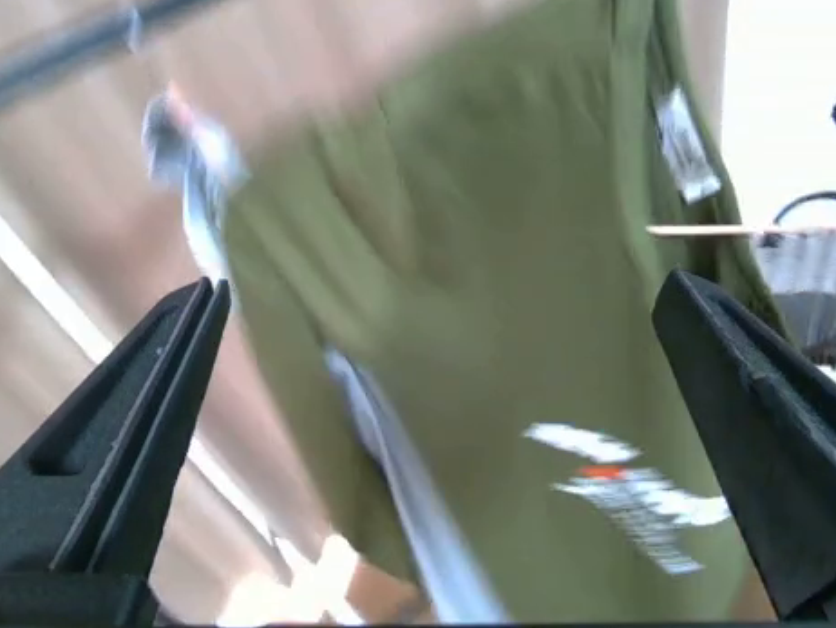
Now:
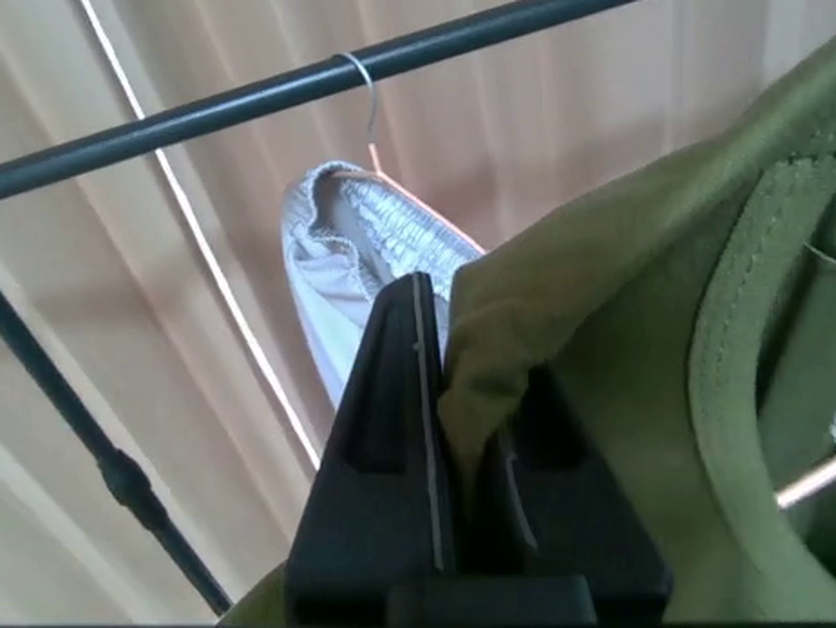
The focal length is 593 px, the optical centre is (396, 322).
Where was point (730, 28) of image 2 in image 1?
out of view
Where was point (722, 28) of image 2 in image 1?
out of view
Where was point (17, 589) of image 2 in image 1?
out of view
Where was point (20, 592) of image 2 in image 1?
out of view
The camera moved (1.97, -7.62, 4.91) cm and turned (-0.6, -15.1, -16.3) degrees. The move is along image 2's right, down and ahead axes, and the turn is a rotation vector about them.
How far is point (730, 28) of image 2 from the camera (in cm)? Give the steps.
In image 1: out of view, so can't triangulate
Depth ≈ 68.3 cm
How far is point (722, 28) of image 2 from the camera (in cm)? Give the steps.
In image 1: out of view, so can't triangulate
Depth ≈ 68.2 cm
